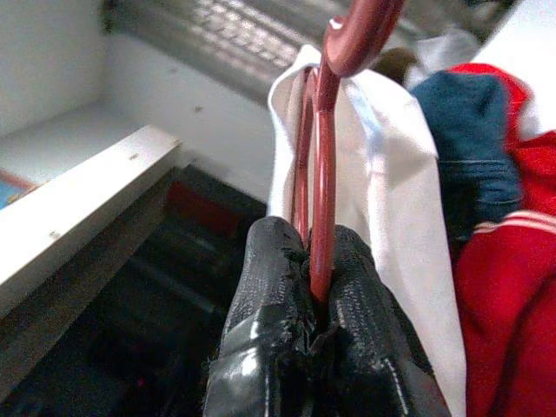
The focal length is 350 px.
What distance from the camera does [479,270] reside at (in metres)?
0.192

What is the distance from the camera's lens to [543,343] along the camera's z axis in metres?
0.159

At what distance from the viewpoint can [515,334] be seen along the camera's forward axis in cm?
16.9

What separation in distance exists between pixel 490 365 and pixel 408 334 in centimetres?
14.2

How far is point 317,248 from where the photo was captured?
68 mm

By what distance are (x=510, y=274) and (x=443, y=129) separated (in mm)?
128

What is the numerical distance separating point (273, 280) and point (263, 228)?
20 millimetres

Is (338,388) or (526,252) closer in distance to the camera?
(338,388)

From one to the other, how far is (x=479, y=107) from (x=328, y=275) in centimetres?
29.4

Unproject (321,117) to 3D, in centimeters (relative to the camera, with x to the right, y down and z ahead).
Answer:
(0.9, -1.9, 7.6)

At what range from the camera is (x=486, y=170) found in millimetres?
257

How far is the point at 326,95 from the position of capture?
73 millimetres

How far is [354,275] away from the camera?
0.068 metres

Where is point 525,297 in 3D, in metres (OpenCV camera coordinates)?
(0.123, 0.046, 0.176)

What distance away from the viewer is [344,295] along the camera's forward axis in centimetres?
6.4

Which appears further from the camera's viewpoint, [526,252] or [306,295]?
[526,252]

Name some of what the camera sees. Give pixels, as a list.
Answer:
- red hanger [324,157]

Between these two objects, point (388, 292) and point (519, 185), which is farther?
point (519, 185)
